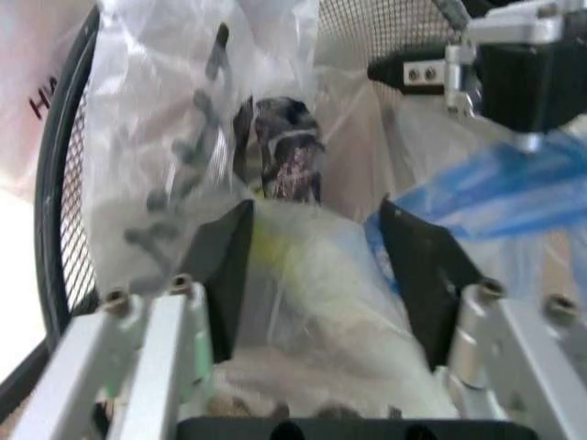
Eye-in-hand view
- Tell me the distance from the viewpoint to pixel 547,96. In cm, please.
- 11.2 centimetres
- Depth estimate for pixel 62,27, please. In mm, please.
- 238 millimetres
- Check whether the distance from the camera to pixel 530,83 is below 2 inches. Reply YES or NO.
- NO
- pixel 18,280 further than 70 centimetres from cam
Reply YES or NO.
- NO
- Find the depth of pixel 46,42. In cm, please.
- 23.4 centimetres
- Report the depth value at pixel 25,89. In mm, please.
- 232 millimetres
